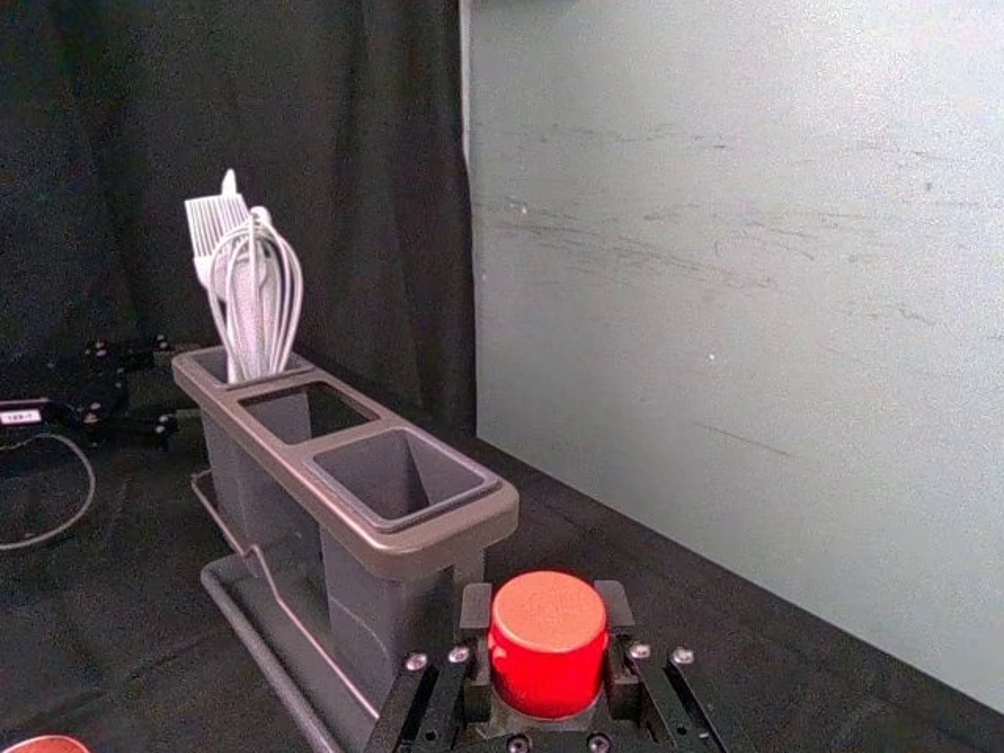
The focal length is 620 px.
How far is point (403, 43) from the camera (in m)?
0.87
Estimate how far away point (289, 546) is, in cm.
36.0
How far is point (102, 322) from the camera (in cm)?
79.5
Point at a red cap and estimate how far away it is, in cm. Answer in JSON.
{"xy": [549, 640], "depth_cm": 13.3}
